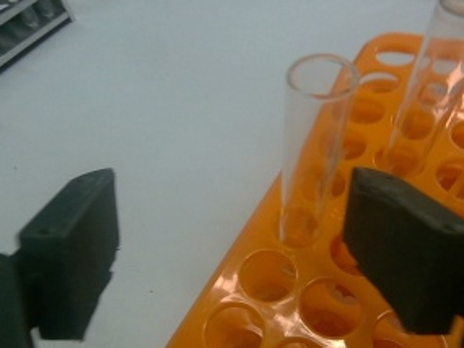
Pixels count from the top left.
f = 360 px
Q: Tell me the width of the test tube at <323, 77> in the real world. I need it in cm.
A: Approx. 1.5 cm.
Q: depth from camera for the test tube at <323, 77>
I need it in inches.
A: Approx. 3.0 in.
